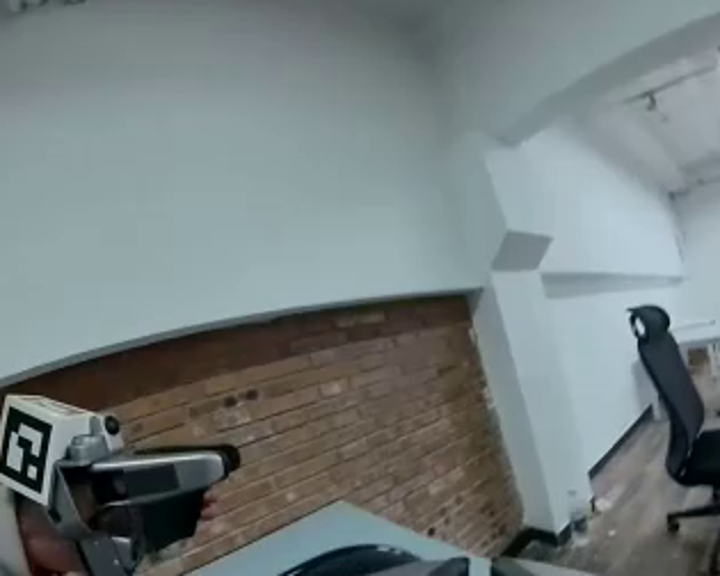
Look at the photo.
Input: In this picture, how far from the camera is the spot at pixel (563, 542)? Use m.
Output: That's 1.24m.
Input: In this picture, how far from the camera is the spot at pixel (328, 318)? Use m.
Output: That's 1.38m.
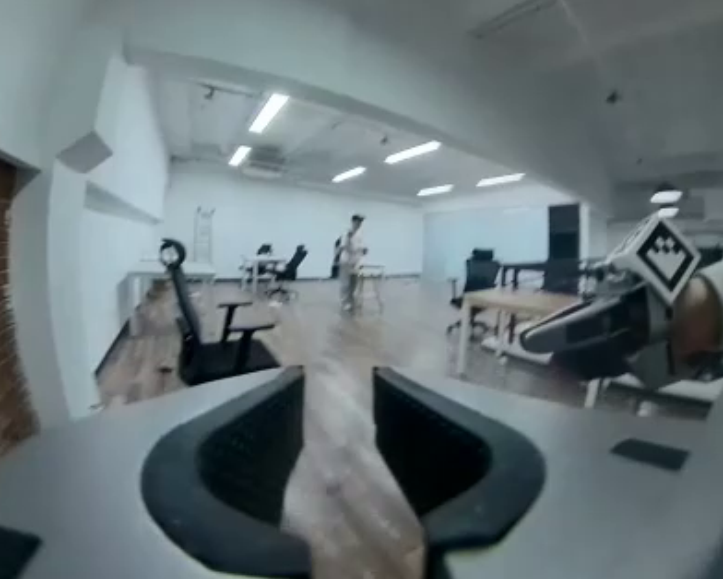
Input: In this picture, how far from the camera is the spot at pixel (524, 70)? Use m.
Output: That's 2.66m.
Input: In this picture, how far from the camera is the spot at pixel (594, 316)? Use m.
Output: That's 0.22m.
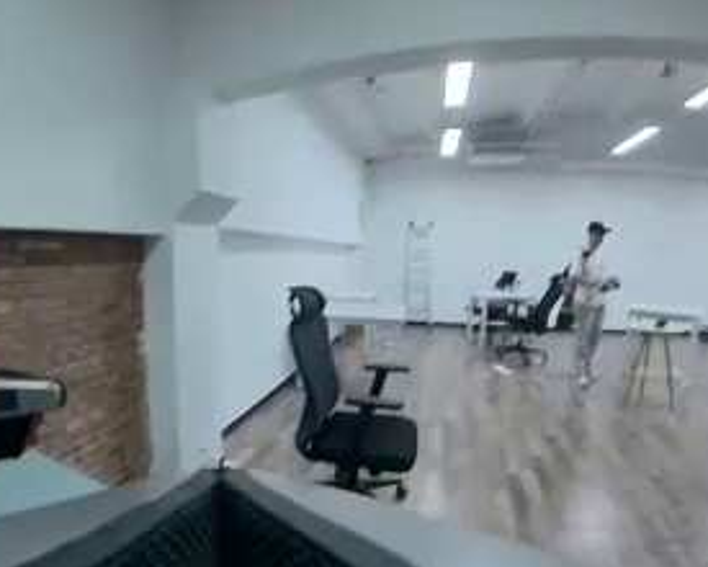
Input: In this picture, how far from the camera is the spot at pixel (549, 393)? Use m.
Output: That's 4.18m.
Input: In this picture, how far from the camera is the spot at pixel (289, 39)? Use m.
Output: That's 1.68m.
